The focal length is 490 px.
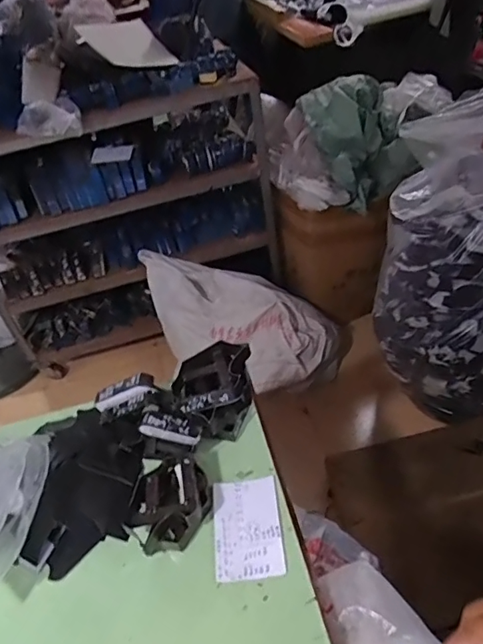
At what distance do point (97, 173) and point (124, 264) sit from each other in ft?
1.268

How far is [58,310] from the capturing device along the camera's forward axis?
206.1cm

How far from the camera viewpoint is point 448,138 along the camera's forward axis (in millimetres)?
1171

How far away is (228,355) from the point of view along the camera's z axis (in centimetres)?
89.8

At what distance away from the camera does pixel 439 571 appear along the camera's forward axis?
4.375ft

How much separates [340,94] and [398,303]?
0.695 meters

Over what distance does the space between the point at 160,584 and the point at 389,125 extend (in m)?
1.495

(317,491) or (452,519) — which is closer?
(452,519)

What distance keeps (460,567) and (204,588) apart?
94.5cm

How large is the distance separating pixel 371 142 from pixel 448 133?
46.7cm

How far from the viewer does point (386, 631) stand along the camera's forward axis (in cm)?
64.8

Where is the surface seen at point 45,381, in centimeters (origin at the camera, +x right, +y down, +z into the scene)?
(-80.5, 24.5, 201.0)

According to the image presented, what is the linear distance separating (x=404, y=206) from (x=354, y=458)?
75.1cm

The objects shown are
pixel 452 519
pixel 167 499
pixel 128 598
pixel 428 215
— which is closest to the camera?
pixel 128 598

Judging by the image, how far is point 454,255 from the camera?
3.901 feet

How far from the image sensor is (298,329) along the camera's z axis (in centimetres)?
170.2

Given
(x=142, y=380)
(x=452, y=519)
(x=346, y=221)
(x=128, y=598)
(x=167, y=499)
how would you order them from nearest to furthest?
1. (x=128, y=598)
2. (x=167, y=499)
3. (x=142, y=380)
4. (x=452, y=519)
5. (x=346, y=221)

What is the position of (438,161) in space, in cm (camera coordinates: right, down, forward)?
(49.8, -40.4, 123.6)

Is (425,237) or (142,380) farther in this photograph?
(425,237)

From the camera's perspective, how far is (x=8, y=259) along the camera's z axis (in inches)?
77.39

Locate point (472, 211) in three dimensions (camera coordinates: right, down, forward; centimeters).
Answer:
(53.9, -25.8, 114.2)

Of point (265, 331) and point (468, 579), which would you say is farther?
point (265, 331)

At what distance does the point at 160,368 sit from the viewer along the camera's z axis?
212.5 cm
